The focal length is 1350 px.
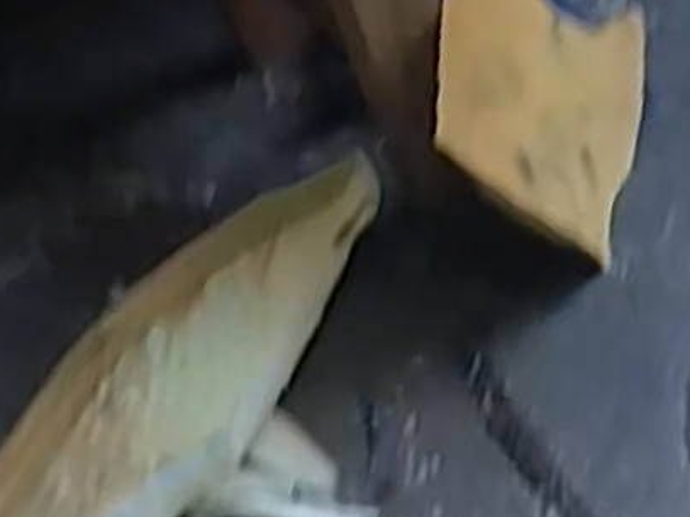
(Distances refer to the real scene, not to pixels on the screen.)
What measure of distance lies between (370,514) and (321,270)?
0.485ft

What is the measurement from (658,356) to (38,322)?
1.209ft

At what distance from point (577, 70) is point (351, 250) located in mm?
188

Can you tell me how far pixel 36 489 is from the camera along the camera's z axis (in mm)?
720

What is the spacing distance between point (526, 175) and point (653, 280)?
0.112 m

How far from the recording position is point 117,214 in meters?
0.888

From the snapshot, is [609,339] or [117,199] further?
[117,199]

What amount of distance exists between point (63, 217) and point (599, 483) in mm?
386

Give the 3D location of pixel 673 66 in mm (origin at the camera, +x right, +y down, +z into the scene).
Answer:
(233, -136, 935)

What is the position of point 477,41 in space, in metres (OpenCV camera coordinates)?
(0.076, -0.125, 0.769)

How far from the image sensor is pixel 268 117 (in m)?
0.953

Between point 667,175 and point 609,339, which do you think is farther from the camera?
point 667,175

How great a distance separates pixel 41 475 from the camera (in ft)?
2.377

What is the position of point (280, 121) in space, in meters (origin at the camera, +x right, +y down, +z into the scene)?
(-0.044, -0.096, 0.949)

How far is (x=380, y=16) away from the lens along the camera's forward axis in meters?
0.727

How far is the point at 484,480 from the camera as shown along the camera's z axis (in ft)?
2.366

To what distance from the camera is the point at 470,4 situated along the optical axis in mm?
775

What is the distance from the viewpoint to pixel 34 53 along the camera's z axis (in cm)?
98.6

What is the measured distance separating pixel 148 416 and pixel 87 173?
233 mm

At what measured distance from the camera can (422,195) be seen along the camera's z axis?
32.22 inches
